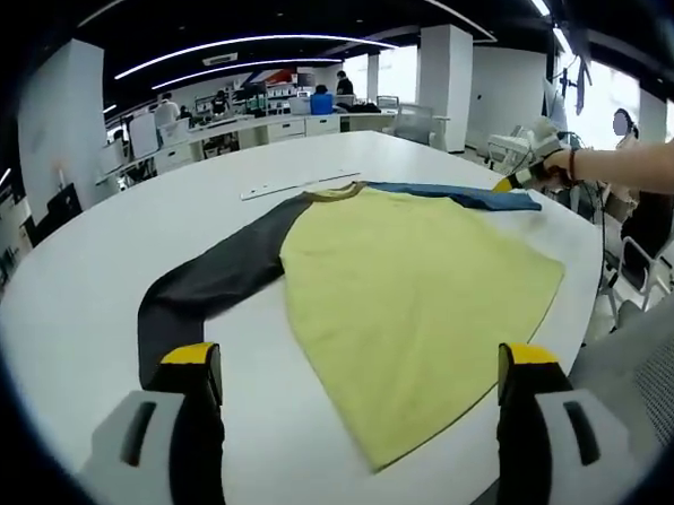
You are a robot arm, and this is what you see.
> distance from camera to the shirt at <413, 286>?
The depth is 25 centimetres.
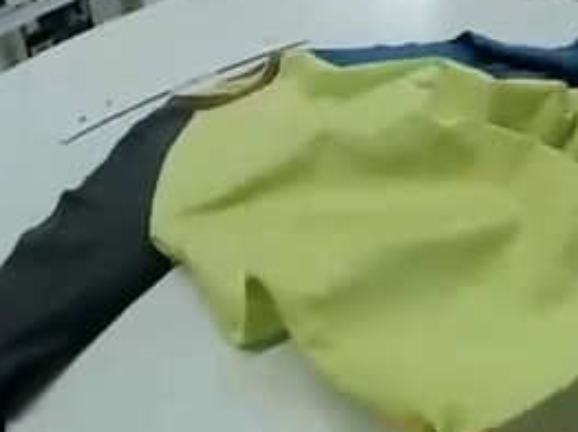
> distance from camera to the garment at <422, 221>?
The depth is 20 centimetres.
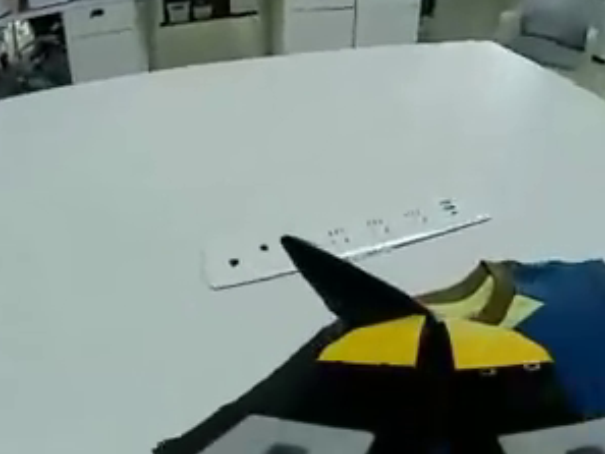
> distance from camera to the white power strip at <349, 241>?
The depth is 41 centimetres.
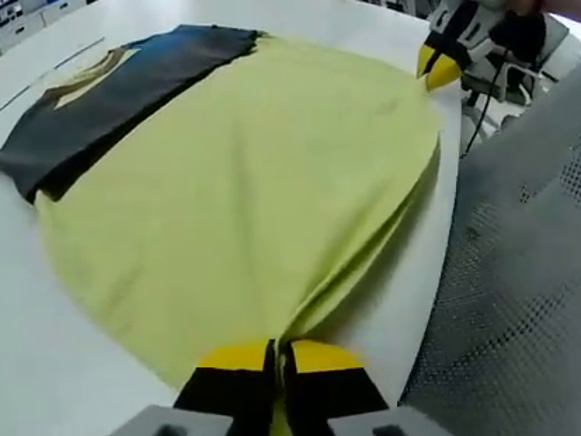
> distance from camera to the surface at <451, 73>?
The depth is 25 centimetres.
